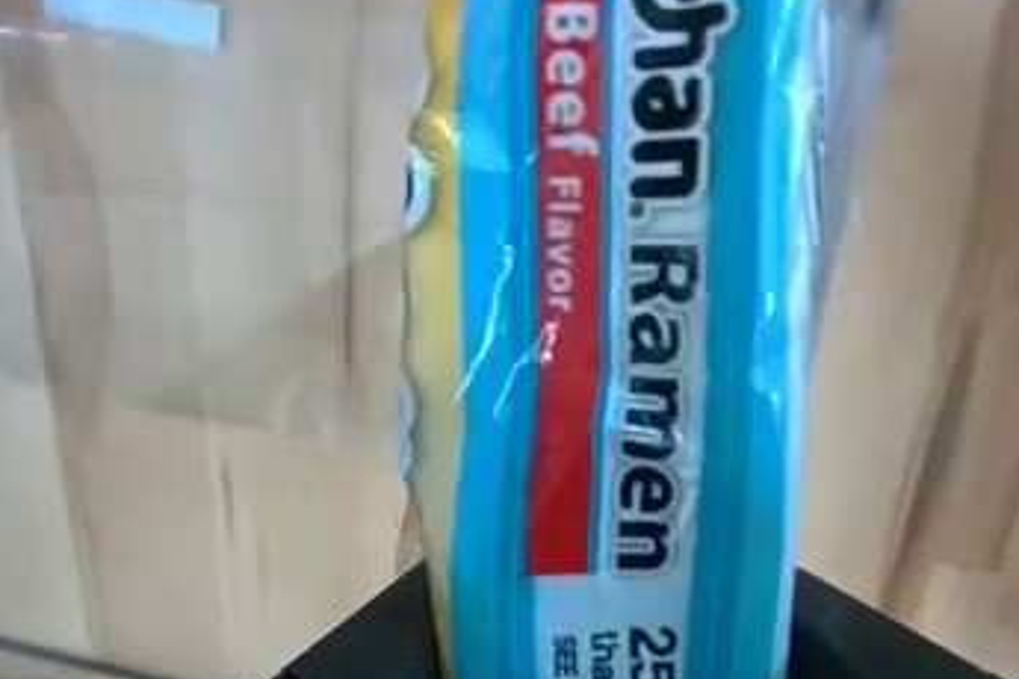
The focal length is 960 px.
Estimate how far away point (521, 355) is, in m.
0.075
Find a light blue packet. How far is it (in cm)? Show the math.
Pixel: (612, 420)
Endpoints: (418, 440), (796, 449)
Span in pixels = √((796 − 418)² + (449 − 440)²) = 378 px
Actual span ≈ 3.0 cm
Depth = focal length × actual span ÷ span in pixels = 960 × 3.0 ÷ 378 = 7.6 cm
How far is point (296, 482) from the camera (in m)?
0.238
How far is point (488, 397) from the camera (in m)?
0.076
